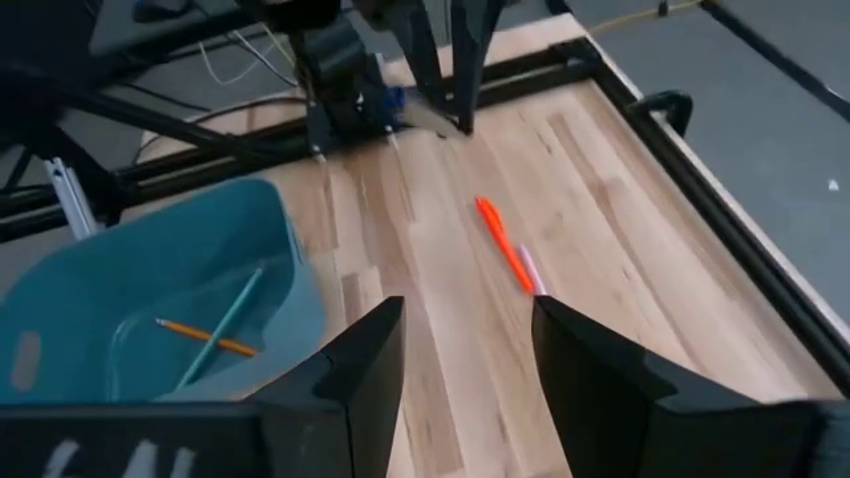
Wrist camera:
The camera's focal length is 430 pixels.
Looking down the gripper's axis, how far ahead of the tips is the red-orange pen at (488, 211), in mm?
403 millimetres

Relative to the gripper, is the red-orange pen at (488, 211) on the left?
no

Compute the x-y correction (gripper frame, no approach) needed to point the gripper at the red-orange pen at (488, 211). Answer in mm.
right by 55 millimetres, then down by 96 millimetres

